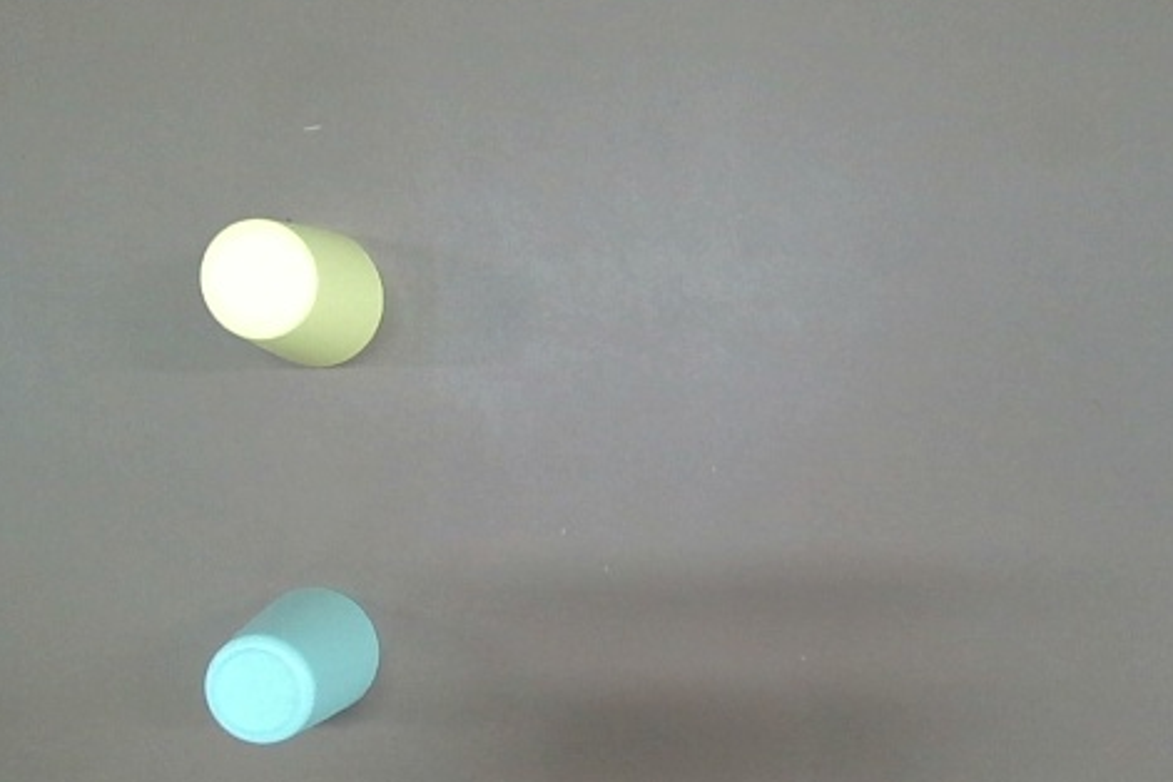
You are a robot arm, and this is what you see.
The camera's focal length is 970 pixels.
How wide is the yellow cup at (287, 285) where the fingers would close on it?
Best guess: 0.061 meters.
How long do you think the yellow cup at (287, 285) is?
0.098 meters, roughly.
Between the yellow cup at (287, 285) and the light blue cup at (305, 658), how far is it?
~0.182 meters
